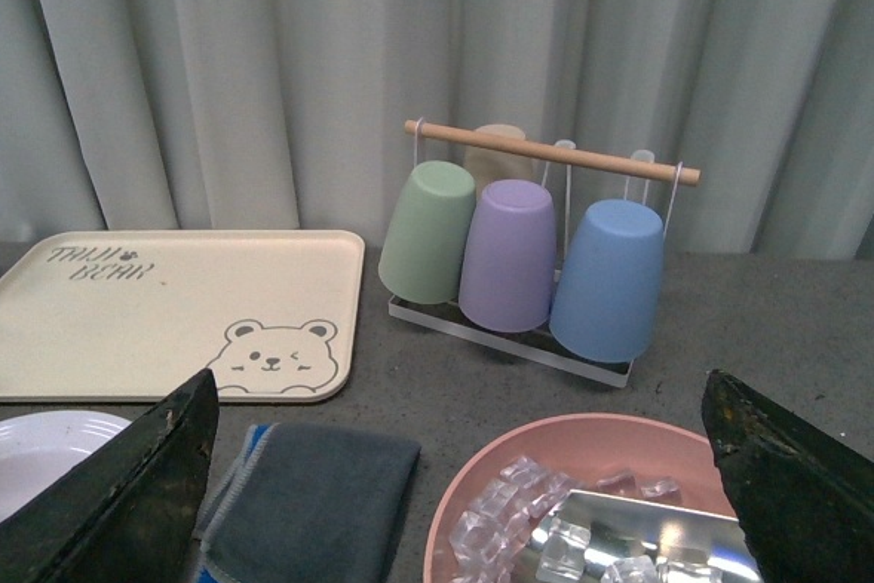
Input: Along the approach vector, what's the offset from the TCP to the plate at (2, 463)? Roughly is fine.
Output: Close to 20 centimeters.
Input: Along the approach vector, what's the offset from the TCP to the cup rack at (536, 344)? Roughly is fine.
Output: Close to 33 centimeters.
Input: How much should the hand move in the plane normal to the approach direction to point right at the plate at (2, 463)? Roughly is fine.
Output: It's 28 centimeters left and 26 centimeters down.
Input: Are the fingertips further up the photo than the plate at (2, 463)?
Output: Yes.
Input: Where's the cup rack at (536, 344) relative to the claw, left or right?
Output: For the cup rack at (536, 344), it's right.
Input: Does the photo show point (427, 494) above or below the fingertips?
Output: Point (427, 494) appears below the fingertips in the photo.
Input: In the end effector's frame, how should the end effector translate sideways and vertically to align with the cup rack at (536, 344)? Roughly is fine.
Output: You'd move 11 centimeters right and 26 centimeters down.
